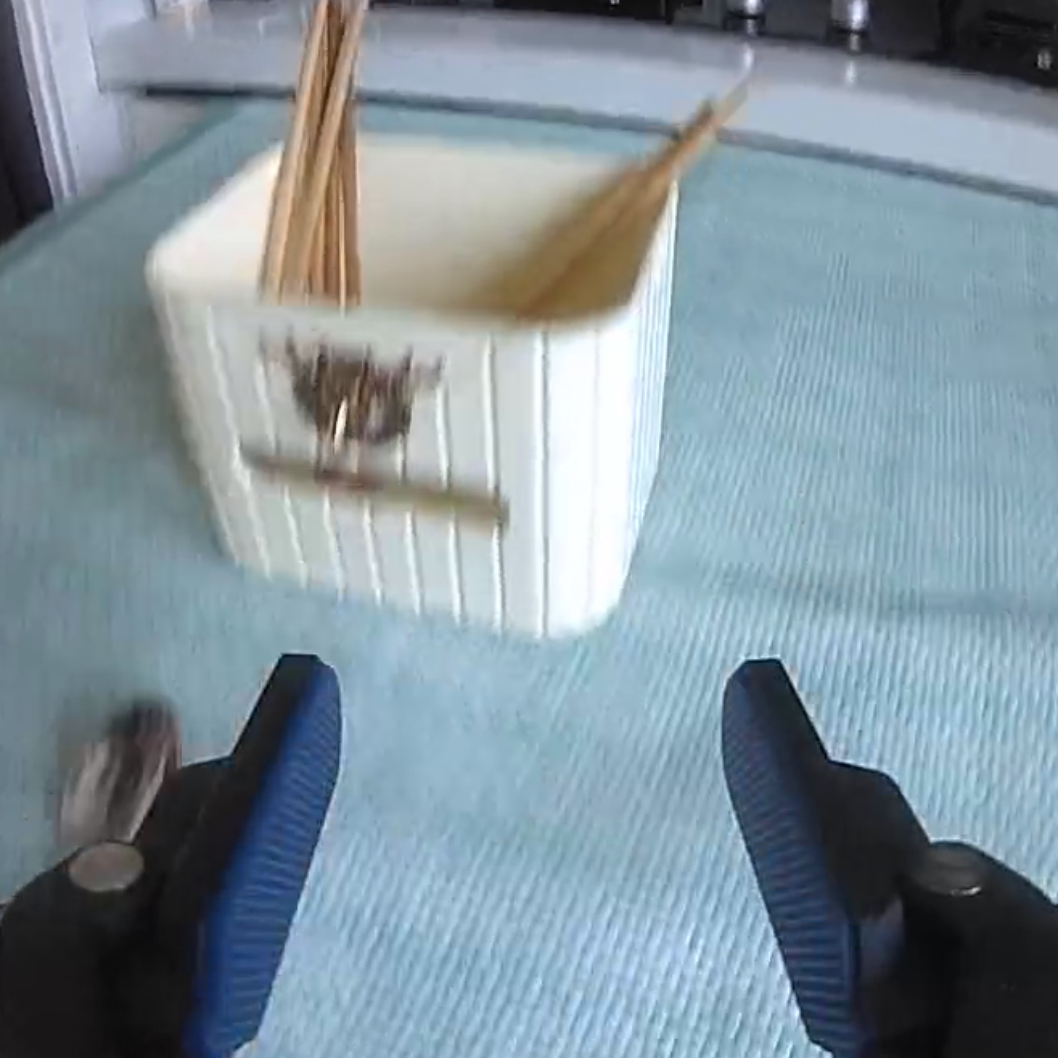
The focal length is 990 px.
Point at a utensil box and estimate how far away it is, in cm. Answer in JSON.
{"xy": [430, 452], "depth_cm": 29.8}
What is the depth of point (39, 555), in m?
0.37
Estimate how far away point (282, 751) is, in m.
0.10
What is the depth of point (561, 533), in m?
0.31
